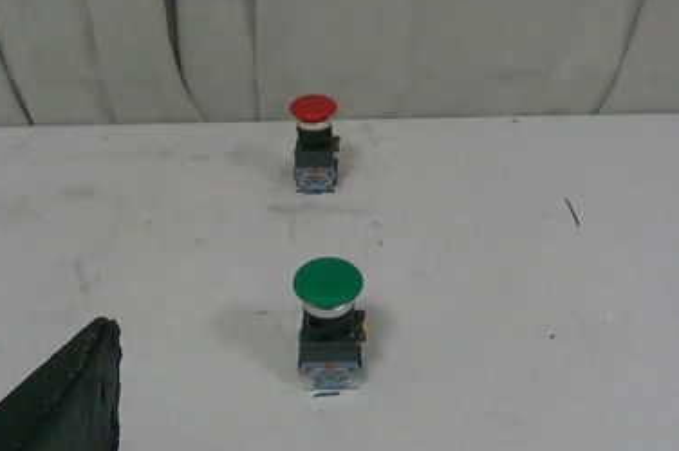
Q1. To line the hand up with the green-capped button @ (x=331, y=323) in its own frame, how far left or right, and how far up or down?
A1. Left by 0.2 in / down by 8.0 in

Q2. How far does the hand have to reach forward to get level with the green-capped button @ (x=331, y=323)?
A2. About 8.6 in

